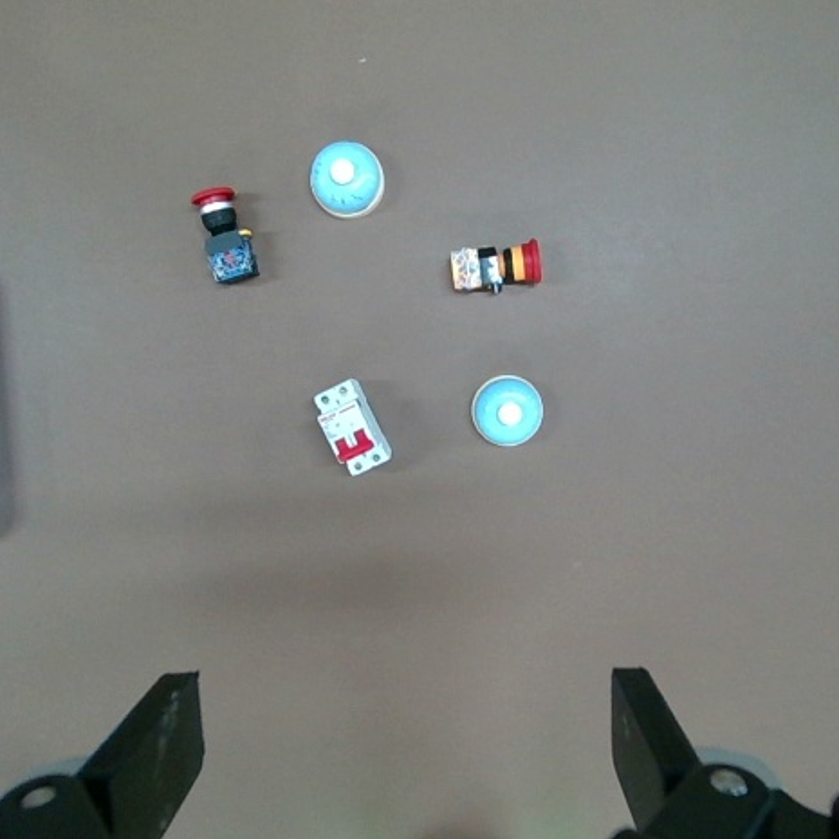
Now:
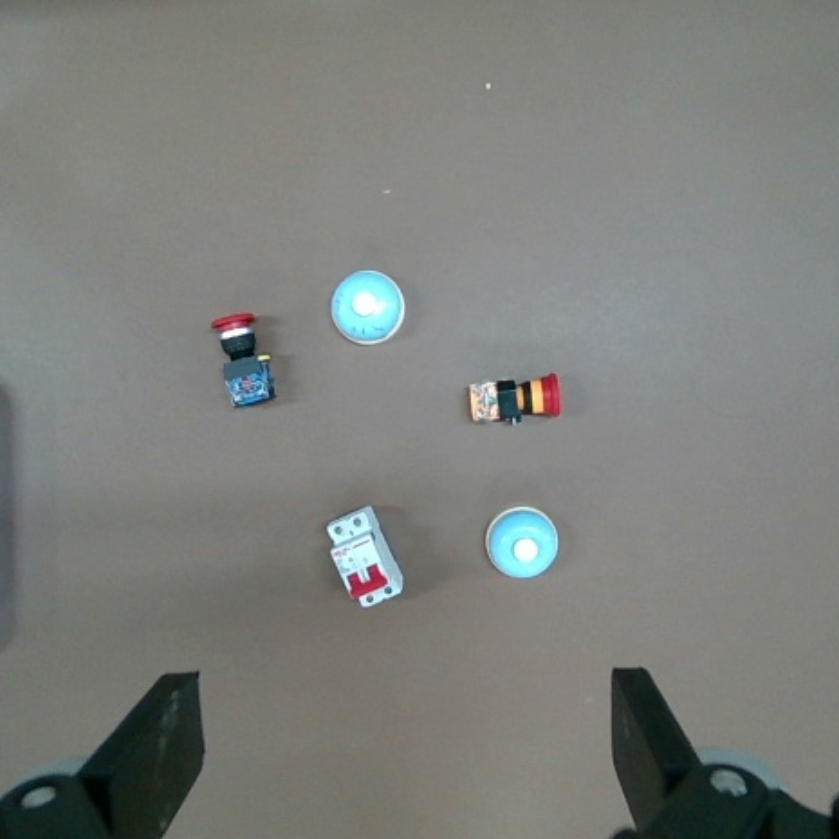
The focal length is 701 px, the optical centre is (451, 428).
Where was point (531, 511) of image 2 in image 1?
[515, 379]
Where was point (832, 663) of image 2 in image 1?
[813, 522]
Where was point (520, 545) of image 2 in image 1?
[505, 411]
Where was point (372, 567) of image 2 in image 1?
[359, 432]
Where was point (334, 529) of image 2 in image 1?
[321, 399]
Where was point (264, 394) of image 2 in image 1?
[246, 268]
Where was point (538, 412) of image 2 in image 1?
[520, 279]
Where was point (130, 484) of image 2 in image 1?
[119, 366]
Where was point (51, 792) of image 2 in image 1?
on the gripper
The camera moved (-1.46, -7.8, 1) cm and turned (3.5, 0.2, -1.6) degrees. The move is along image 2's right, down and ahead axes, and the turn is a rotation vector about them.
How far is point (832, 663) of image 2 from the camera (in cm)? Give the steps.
Same point in image 1: (813, 522)
Lens distortion: small
Without the rotation = (813, 522) rotated by (-3.5, -0.2, 1.6) degrees = (810, 576)
Disparity in y = 576 − 663 = -87 px
Pixels from centre = 576 − 428 = 148 px
Depth = (focal length × move down − pixels from centre × move ahead) / disparity = (701 × (-7.8) − 148 × 1) / (-87) = (-5467.8 − 148) / (-87) = -5615.8 / (-87) = 64.5 cm
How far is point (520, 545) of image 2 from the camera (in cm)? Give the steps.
Same point in image 1: (505, 411)
Lens distortion: small
Without the rotation = (505, 411) rotated by (-3.5, -0.2, 1.6) degrees = (502, 455)
Disparity in y = 455 − 545 = -90 px
Pixels from centre = 455 − 428 = 27 px
Depth = (focal length × move down − pixels from centre × move ahead) / disparity = (701 × (-7.8) − 27 × 1) / (-90) = (-5467.8 − 27) / (-90) = -5494.8 / (-90) = 61.1 cm
